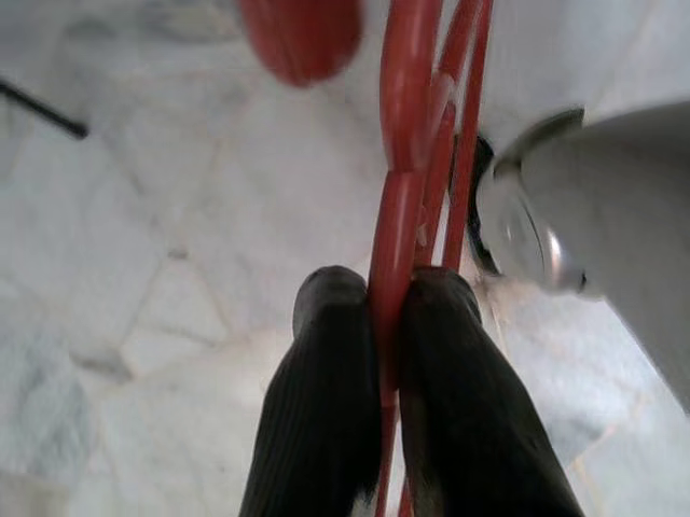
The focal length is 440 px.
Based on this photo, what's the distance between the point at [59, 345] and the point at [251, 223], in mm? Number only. 434
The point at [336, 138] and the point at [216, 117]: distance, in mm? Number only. 185
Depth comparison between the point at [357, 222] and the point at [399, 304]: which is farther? point at [357, 222]
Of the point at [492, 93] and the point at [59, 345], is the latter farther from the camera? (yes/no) Yes.
